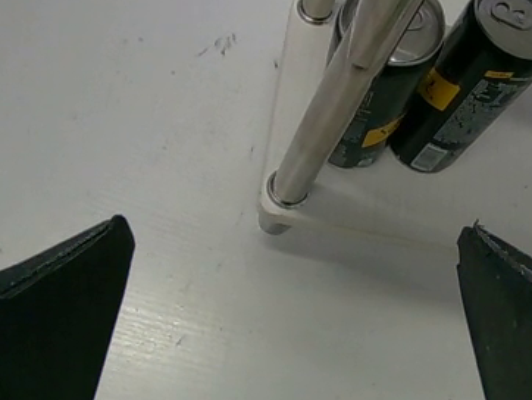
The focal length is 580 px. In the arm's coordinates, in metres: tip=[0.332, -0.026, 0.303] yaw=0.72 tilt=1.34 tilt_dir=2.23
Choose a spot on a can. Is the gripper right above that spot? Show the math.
Can: pixel (509, 33)
Going straight down, the gripper lands at: (205, 368)
Gap right in the image ≈ 0.129 m
Gap up in the image ≈ 0.152 m
Image right, in the arm's axes = (cos(yaw), sin(yaw)) = (cos(0.72), sin(0.72)) = (0.752, 0.659)
Image up, in the arm's axes = (-sin(yaw), cos(yaw)) = (-0.659, 0.752)
Move = gap right · image right + gap up · image up = 0.129 · (0.752, 0.659) + 0.152 · (-0.659, 0.752) = (-0.003, 0.199) m
Goal = tip + move = (0.332, -0.026) + (-0.003, 0.199) = (0.329, 0.173) m
Distance to move = √((-0.003)² + 0.199²) = 0.199 m
Lined up (within 0.02 m)? 0.199 ≥ 0.02, so no
